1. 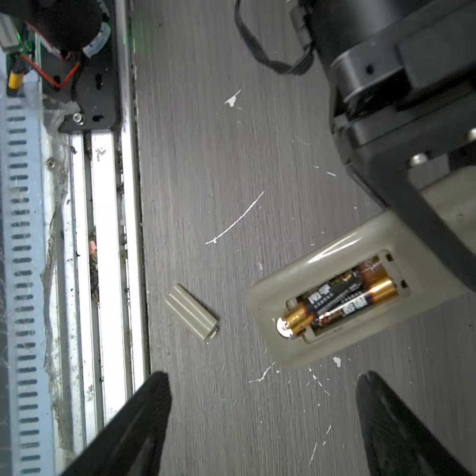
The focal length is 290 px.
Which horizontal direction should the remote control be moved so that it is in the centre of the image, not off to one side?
Left
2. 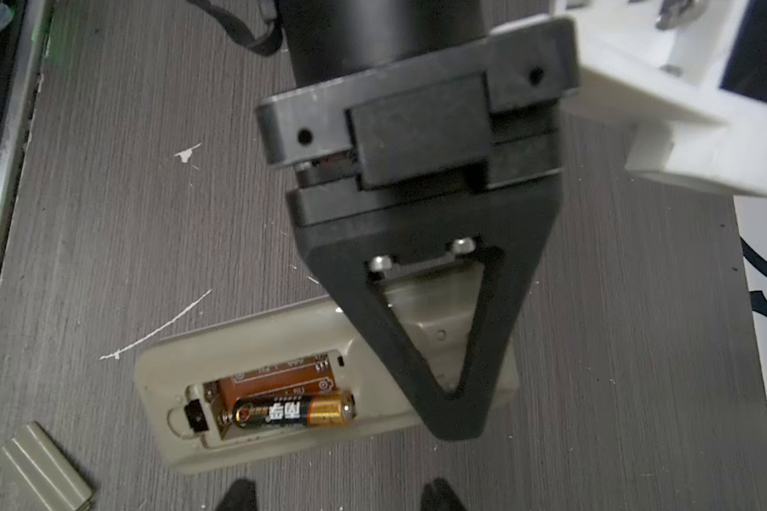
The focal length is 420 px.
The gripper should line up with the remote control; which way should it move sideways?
Left
